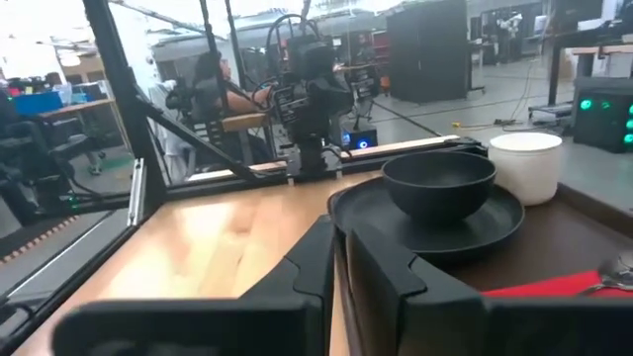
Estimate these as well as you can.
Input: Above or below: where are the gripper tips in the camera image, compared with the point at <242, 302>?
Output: above
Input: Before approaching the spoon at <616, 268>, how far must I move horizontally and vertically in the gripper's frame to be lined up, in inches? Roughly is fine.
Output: 11in to the right, then 6in down
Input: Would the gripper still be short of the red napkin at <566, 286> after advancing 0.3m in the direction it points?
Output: no
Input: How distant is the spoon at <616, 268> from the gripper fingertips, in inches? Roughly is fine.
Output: approx. 14in
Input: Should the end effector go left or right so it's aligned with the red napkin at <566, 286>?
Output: right
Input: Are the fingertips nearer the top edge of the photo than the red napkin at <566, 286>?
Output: yes
